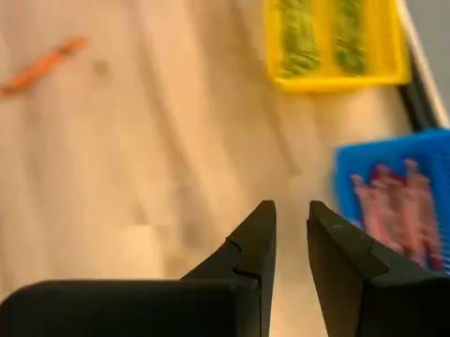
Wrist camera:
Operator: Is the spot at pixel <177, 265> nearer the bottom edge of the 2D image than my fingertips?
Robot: Yes.
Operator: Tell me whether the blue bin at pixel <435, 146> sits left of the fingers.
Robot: No
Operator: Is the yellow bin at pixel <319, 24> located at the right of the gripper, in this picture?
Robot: Yes
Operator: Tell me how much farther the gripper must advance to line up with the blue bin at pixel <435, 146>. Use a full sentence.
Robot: The along-axis distance from the fingertips to the blue bin at pixel <435, 146> works out to 16.4cm.
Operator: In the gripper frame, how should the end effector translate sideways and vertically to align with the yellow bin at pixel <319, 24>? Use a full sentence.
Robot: In gripper coordinates, pointing the fingers straight at the yellow bin at pixel <319, 24> calls for a shift of 4.1cm right and 8.2cm up.
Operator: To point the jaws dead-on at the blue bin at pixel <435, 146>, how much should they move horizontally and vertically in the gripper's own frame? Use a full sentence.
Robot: To center the blue bin at pixel <435, 146> on the tool axis, the gripper moves 13.8cm right and 2.2cm down.
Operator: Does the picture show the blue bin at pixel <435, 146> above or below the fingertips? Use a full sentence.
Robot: In the picture, the blue bin at pixel <435, 146> is above the fingertips.
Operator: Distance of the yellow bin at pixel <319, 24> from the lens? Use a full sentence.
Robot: The camera is separated from the yellow bin at pixel <319, 24> by 30.9cm.
